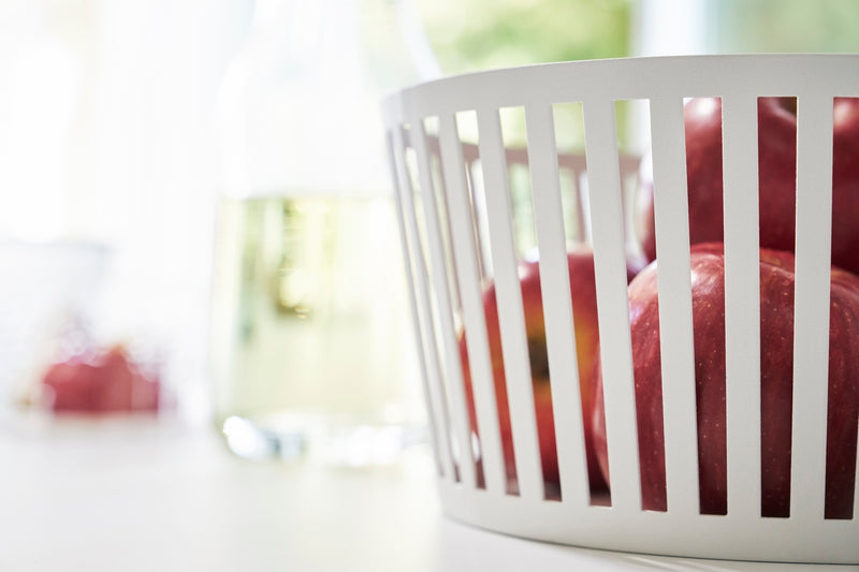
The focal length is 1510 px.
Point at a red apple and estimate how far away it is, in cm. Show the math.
Location: (541, 365)
Edges: (548, 492), (571, 251)
Size in the image = sqrt((571 - 548)**2 + (492 - 251)**2) = 242 px
True size ~ 7.3 cm
Distance = focal length * true size / size in the image = 1510 * 7.3 / 242 = 45.5 cm
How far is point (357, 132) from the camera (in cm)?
59.5
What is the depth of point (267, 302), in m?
0.585
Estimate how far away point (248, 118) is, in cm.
58.7
